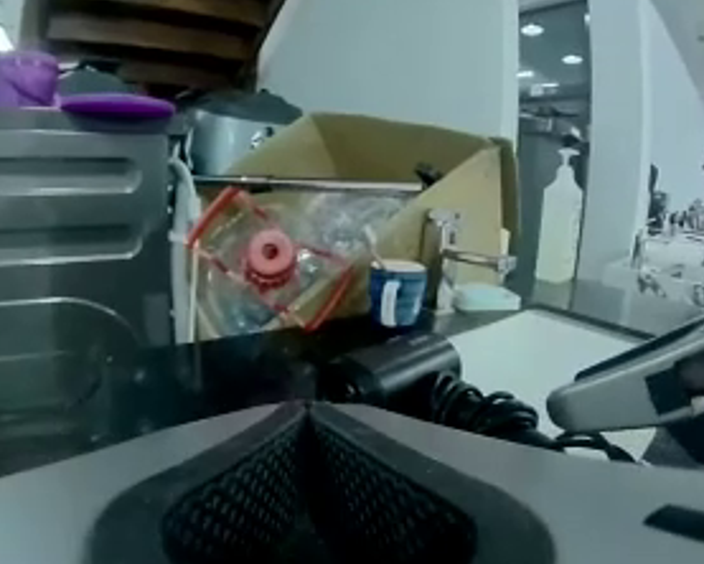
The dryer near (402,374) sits 30.3 cm from the camera.
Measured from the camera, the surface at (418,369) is 31.2 cm away.
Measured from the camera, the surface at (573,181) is 83.5 cm away.
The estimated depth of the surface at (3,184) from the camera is 35.4 cm.
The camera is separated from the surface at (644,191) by 154.3 cm.
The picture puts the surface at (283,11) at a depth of 183.7 cm.
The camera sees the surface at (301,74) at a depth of 183.5 cm.
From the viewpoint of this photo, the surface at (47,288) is 42.3 cm away.
